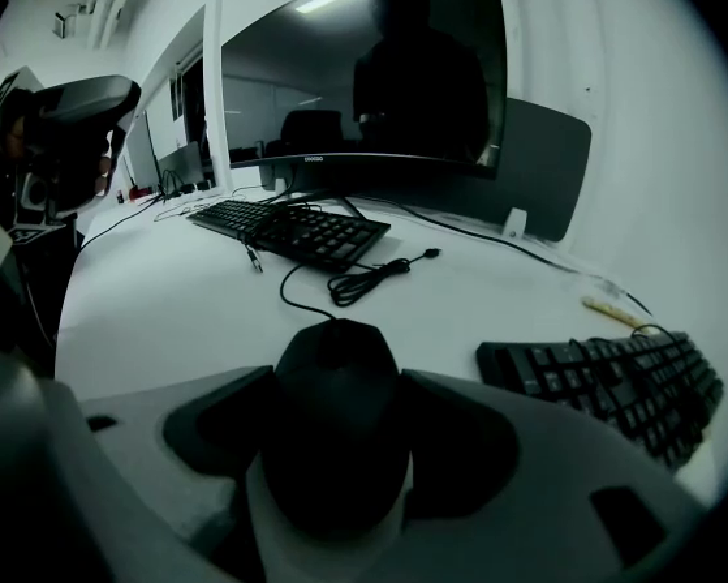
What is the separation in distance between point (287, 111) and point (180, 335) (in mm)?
427

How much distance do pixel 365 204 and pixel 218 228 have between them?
12.22 inches

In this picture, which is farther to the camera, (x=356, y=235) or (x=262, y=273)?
(x=356, y=235)

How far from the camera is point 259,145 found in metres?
0.350

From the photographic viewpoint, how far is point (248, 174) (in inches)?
24.95

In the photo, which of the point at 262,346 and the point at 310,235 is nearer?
the point at 262,346

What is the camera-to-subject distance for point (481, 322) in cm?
16.8

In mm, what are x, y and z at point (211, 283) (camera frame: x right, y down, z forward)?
(-172, -6, 186)

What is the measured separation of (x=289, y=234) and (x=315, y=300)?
0.114 m

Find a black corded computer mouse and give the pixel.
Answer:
[336, 401]

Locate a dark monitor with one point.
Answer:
(361,73)

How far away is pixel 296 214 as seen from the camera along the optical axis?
28.8cm

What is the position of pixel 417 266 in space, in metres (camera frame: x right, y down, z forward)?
(0.064, -0.029, 0.233)

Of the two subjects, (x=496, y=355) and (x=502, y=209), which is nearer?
(x=496, y=355)

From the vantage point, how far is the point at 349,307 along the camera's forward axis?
0.175 m

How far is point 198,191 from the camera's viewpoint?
581 mm

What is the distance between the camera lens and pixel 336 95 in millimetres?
240

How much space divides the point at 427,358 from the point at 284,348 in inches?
4.09

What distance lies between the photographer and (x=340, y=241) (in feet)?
0.720
